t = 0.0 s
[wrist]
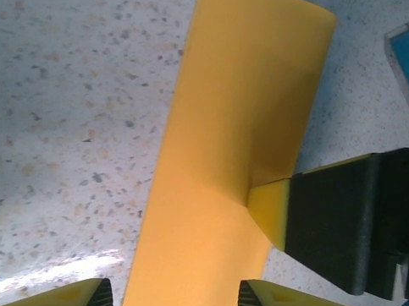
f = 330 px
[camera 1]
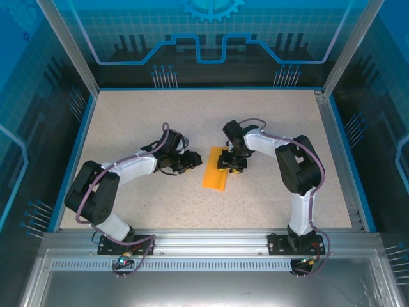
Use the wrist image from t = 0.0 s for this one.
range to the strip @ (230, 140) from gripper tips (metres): 0.108
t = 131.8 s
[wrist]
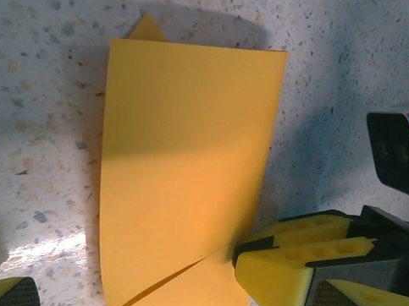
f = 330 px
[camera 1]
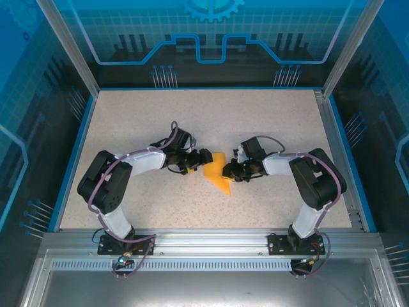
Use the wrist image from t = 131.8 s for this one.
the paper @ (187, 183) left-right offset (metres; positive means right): 0.005
